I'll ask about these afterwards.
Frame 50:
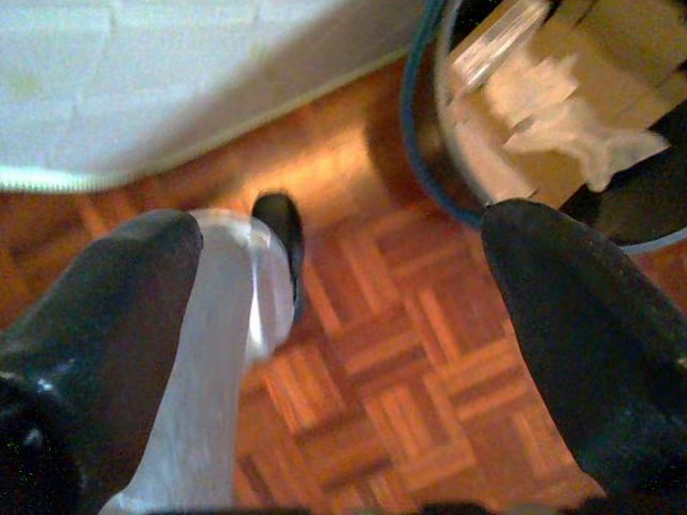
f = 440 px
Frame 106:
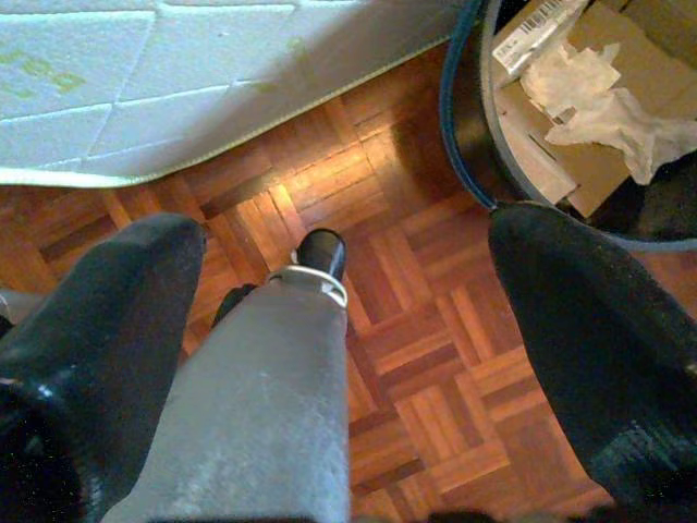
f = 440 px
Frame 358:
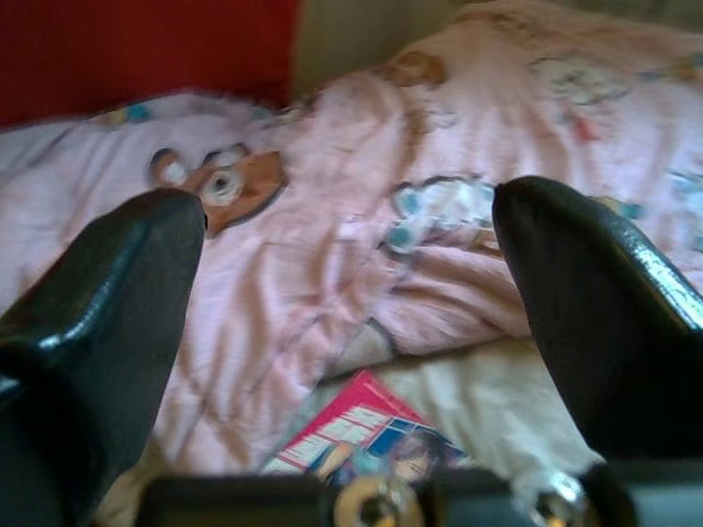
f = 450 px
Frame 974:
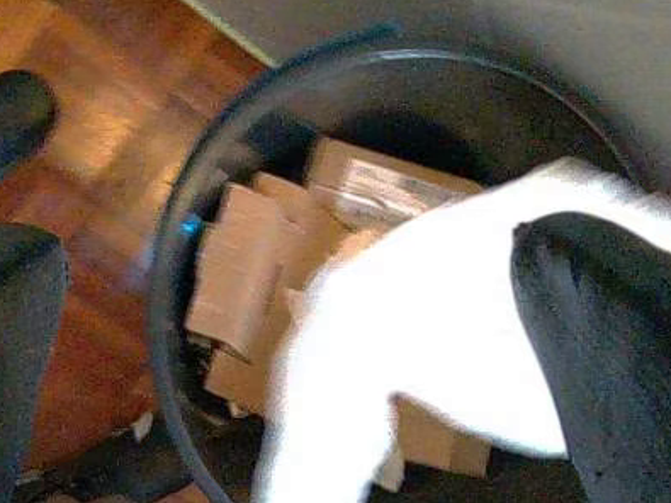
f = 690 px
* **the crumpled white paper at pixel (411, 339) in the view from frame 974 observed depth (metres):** 0.29
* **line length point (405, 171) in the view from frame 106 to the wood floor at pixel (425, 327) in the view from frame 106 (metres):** 0.23
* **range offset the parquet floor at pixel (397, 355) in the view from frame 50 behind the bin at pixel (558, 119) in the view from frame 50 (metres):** 0.21
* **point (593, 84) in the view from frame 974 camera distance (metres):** 0.37
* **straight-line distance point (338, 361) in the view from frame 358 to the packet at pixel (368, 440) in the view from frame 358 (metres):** 0.07
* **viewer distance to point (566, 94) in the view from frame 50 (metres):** 0.43
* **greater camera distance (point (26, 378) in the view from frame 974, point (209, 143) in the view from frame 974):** point (209, 143) in the view from frame 974
